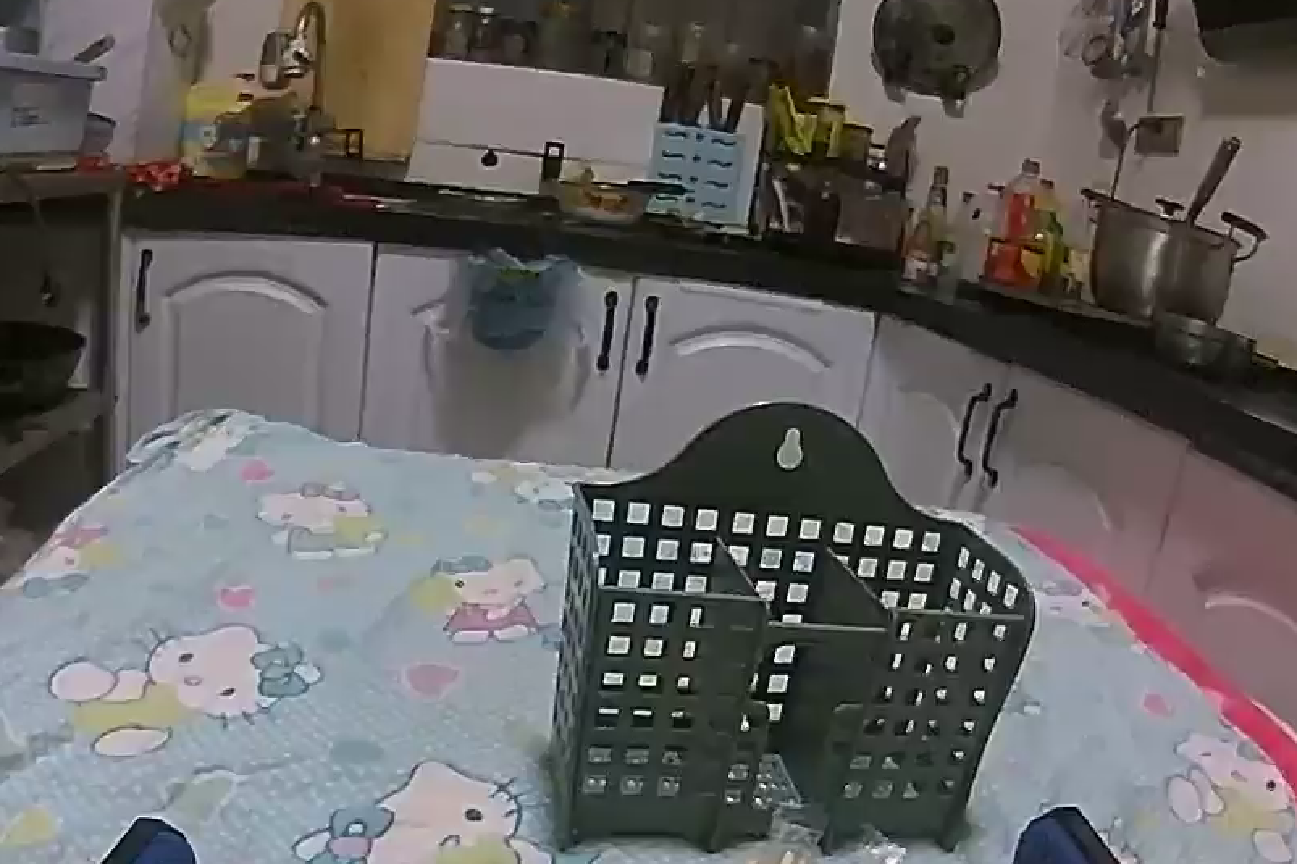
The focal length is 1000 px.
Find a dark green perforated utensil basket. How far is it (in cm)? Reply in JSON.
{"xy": [730, 625], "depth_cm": 34.9}
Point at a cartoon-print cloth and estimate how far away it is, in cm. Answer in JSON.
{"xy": [281, 640], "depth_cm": 48.7}
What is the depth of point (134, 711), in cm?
40.3
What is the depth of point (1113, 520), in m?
0.93
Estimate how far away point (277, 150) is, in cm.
176.9
